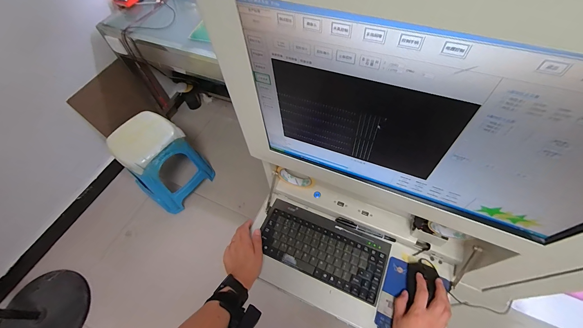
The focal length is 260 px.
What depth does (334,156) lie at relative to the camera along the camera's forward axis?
1.375ft

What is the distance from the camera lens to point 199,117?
2123mm

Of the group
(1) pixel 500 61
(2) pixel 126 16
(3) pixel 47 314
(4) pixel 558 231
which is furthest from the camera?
(2) pixel 126 16

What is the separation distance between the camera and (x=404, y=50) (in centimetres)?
22.7

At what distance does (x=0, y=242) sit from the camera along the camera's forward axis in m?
1.347

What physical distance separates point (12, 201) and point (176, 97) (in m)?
1.146

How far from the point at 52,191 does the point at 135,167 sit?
0.763m

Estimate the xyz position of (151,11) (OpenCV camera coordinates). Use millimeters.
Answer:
(-774, -845, 1465)

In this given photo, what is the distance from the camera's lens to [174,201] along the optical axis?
60.76 inches

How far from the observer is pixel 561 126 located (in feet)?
0.730

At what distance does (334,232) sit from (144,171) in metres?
1.072

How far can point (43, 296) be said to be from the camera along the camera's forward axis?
135.4 cm

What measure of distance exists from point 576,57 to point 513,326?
1.780 metres

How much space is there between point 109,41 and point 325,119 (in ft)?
5.615

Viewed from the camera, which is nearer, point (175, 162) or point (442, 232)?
point (442, 232)

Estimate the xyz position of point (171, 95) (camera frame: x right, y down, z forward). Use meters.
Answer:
(-0.935, -0.529, 2.051)

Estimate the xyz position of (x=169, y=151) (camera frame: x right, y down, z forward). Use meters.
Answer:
(-0.631, -0.062, 1.367)

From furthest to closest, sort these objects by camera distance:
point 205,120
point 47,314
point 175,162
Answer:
point 205,120 → point 175,162 → point 47,314

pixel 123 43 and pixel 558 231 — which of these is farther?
pixel 123 43

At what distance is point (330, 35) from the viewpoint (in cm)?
24.4

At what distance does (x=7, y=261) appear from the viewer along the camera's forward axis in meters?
1.347

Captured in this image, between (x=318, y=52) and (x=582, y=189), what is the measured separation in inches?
11.83

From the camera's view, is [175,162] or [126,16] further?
[175,162]
